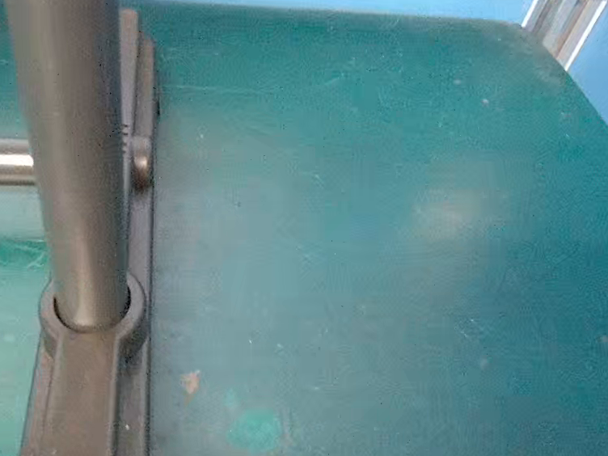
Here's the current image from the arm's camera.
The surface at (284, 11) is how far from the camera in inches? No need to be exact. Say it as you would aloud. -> seventeen inches
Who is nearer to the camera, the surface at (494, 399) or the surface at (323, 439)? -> the surface at (323, 439)
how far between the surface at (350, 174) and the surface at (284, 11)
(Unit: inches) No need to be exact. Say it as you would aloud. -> seven inches
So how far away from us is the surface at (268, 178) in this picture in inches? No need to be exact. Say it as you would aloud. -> eleven inches
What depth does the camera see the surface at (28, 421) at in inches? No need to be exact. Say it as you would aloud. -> six inches
